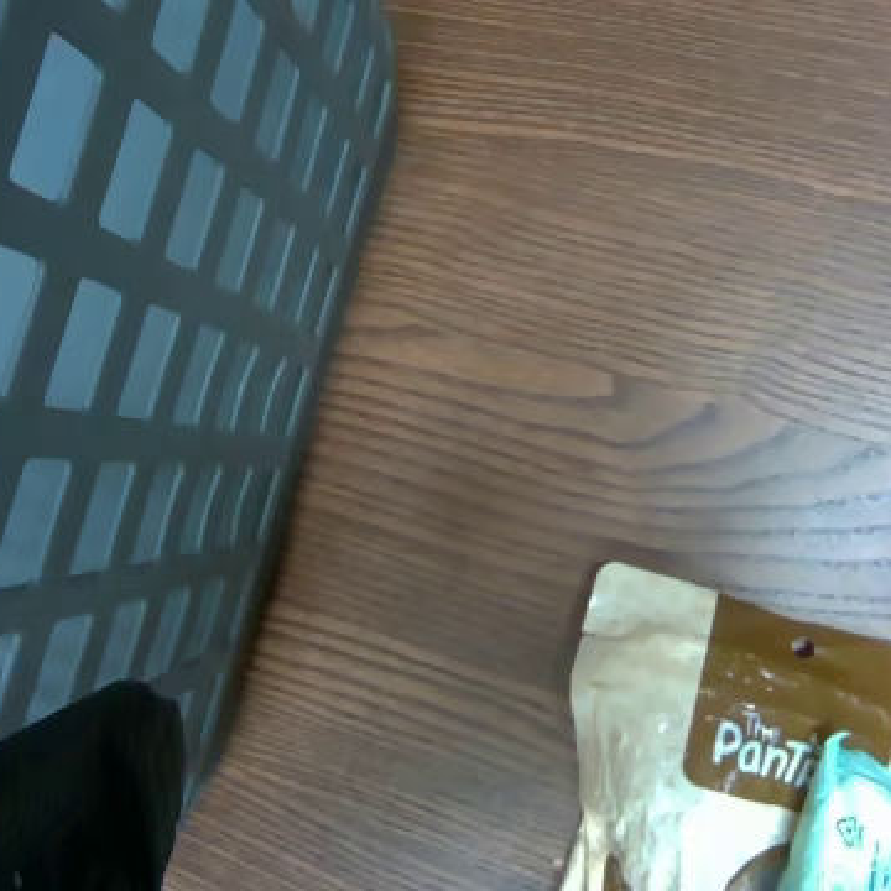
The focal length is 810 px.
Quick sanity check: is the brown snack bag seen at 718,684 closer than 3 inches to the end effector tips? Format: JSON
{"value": false}

